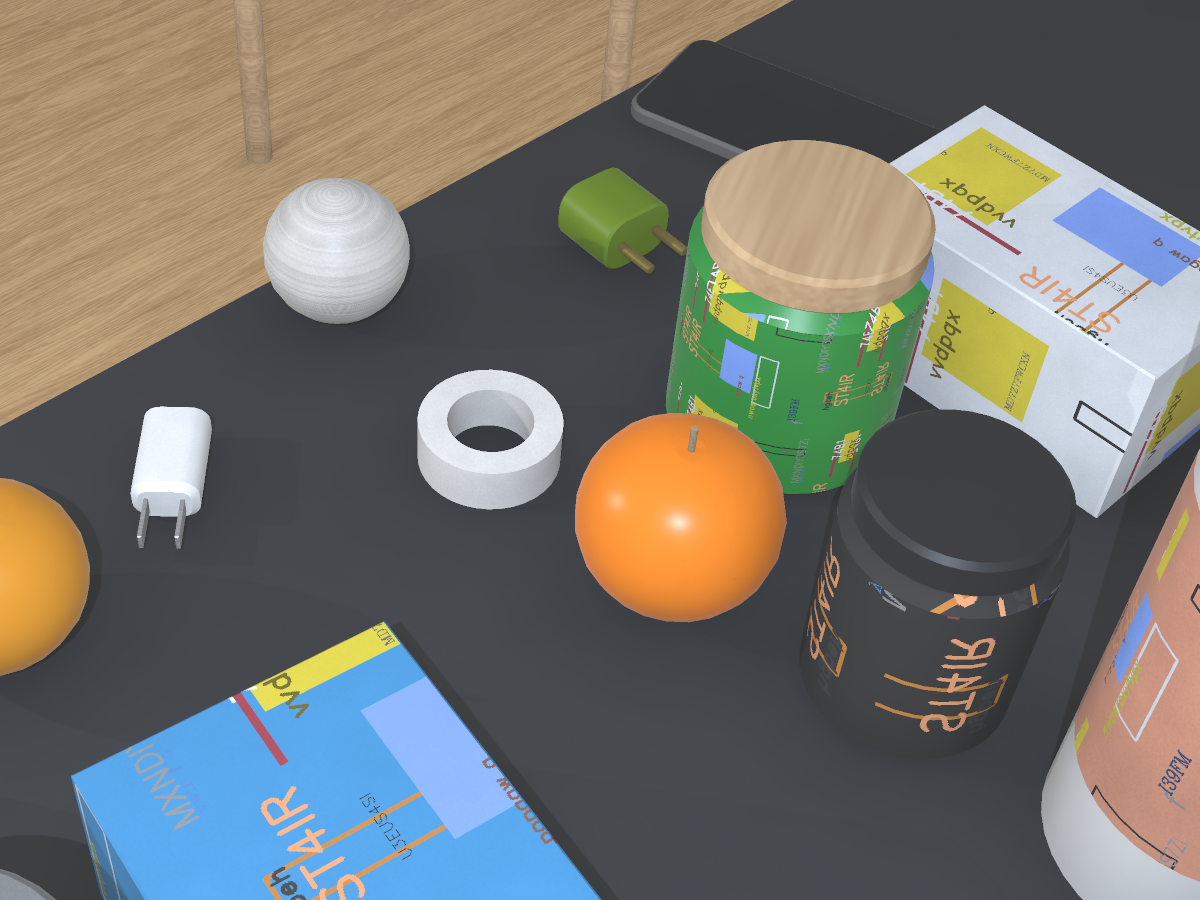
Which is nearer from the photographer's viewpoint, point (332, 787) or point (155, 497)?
point (332, 787)

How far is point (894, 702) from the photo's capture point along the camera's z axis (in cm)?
55.5

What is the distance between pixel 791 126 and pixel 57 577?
16.03 inches

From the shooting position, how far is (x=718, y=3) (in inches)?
86.52

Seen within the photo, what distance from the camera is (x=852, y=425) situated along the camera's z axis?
631 millimetres

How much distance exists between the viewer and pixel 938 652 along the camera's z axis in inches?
20.99

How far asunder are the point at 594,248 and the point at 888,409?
15.5 centimetres

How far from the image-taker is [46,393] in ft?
5.408

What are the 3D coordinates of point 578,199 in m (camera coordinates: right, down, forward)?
(-0.009, -0.104, 0.731)

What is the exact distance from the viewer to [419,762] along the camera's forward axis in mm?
489

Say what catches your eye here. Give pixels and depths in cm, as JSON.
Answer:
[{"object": "box", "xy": [1057, 304], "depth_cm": 63.2}]

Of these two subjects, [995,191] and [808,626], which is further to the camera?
[995,191]

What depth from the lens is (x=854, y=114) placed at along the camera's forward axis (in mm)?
816

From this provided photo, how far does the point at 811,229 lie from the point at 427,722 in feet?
0.718

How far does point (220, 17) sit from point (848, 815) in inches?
68.38

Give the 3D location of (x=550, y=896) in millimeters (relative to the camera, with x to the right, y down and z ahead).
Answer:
(-13, 117, 464)

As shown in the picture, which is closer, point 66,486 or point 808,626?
point 808,626

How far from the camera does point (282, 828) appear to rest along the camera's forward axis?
471 millimetres
